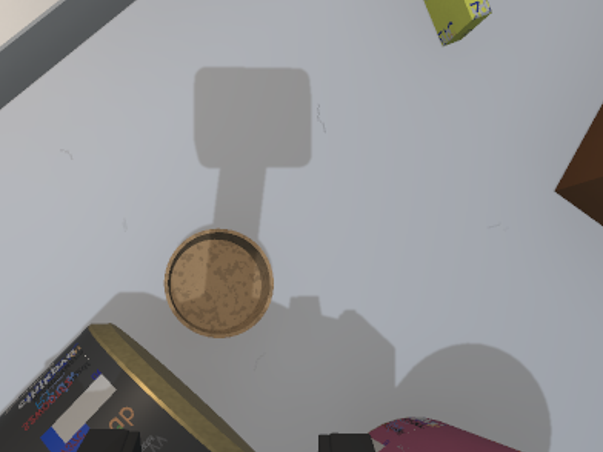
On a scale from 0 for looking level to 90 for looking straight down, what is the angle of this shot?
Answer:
roughly 75 deg
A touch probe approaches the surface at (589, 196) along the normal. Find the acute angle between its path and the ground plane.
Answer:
roughly 0 deg
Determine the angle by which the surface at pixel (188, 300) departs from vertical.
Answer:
roughly 90 deg
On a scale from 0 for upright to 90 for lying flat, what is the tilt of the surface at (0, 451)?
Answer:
roughly 36 deg
